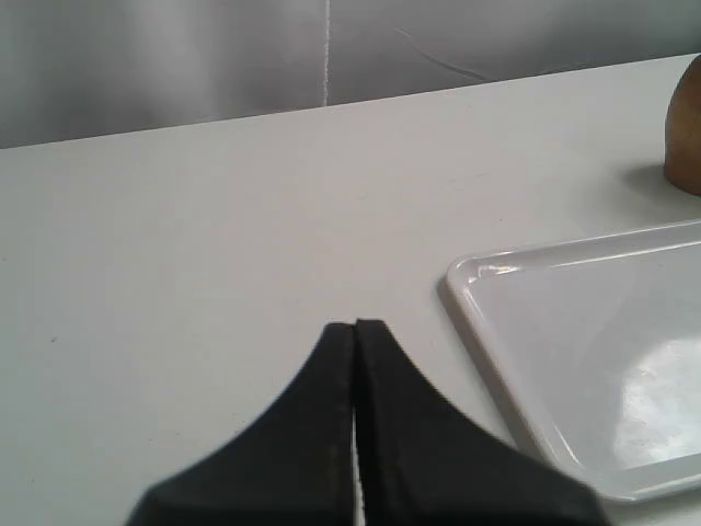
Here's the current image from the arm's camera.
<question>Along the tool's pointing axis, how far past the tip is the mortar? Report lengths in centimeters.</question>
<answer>31.5</answer>
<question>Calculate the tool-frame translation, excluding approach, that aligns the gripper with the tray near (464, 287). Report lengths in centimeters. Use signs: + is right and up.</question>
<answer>7.7, -8.6</answer>
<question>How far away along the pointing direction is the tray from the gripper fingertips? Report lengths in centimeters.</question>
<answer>22.7</answer>
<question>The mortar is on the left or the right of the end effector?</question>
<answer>right</answer>
